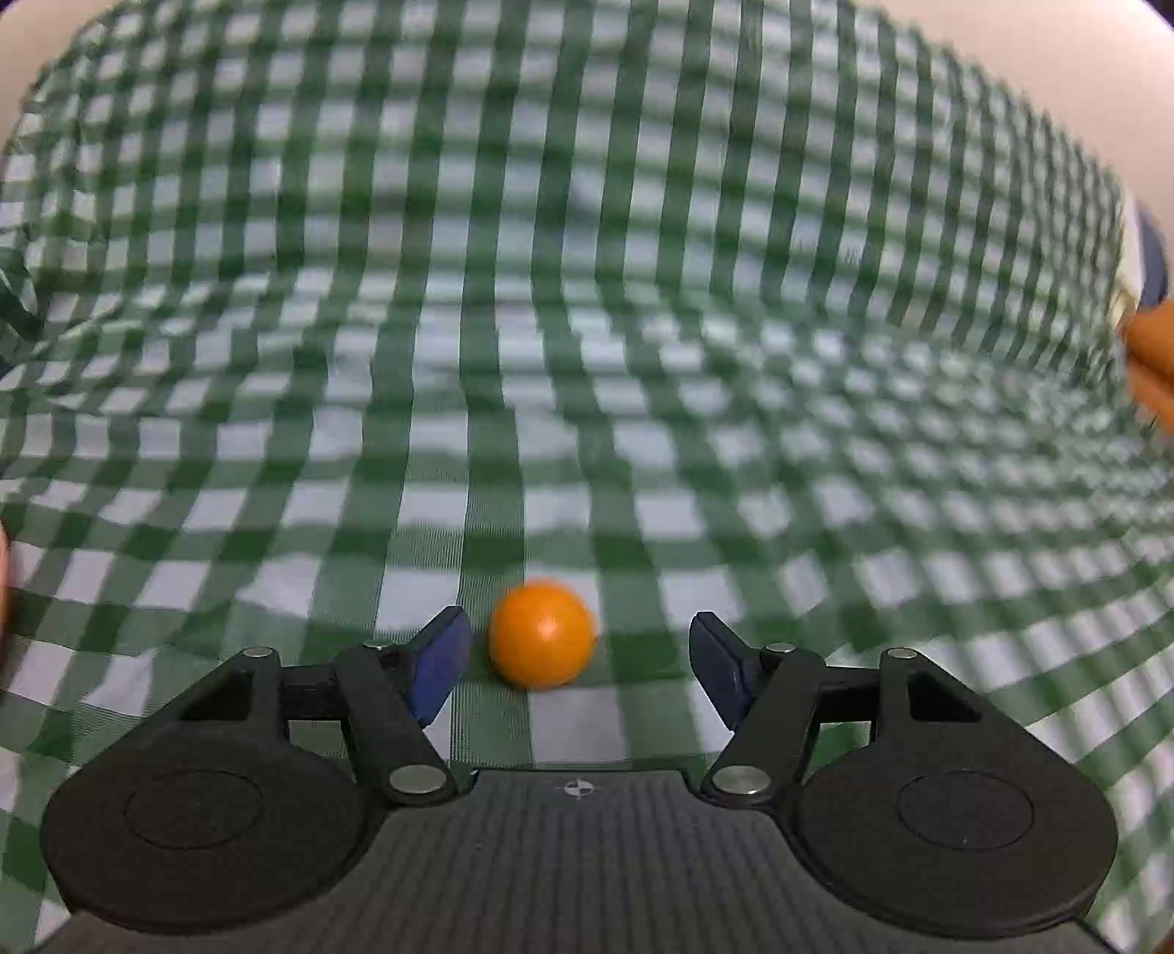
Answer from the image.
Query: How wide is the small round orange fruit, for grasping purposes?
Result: 3.7 cm
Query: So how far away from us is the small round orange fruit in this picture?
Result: 17.7 cm
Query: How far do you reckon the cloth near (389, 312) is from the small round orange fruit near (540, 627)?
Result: 33.3 cm
